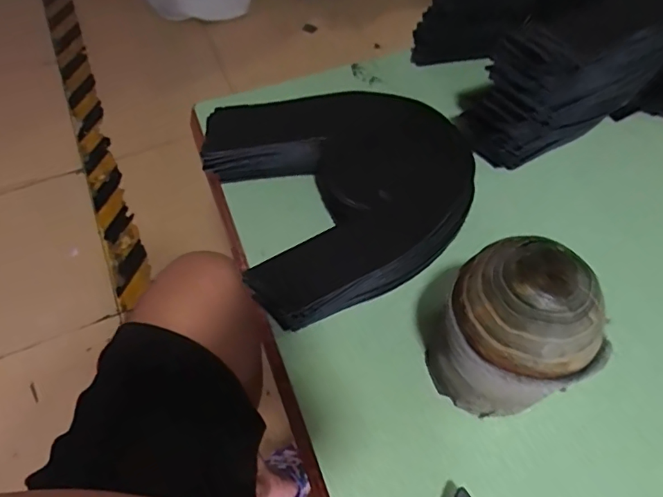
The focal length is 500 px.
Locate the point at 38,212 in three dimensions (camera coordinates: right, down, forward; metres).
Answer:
(-0.798, -0.097, 1.371)

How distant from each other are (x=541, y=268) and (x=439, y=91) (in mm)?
374

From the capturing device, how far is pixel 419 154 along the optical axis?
0.479 m

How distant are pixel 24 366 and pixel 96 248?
1.092ft

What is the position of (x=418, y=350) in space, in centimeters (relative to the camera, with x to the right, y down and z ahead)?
(7.9, 9.3, 45.7)

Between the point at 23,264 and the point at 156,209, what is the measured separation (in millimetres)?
368

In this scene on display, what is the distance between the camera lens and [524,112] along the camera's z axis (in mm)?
489

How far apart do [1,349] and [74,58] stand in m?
1.037

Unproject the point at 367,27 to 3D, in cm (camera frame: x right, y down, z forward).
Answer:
(12.8, -79.1, 180.2)

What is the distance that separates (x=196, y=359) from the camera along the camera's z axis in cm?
48.3

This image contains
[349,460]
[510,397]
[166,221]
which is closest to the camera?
[510,397]

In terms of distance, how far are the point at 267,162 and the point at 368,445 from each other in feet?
0.945

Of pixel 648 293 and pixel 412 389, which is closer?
pixel 412 389

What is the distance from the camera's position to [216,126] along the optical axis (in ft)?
1.615

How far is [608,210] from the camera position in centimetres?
54.0

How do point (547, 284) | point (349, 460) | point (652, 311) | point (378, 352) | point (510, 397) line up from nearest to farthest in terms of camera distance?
point (547, 284) → point (510, 397) → point (349, 460) → point (378, 352) → point (652, 311)

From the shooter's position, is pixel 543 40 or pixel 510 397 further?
pixel 543 40

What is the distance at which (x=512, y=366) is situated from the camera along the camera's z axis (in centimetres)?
32.3

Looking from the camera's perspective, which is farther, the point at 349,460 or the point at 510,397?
the point at 349,460

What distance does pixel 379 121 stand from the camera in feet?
1.651

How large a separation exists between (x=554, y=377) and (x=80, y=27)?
1974mm

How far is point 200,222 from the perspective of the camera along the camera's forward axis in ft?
4.736

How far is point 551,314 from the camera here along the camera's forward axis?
302 mm
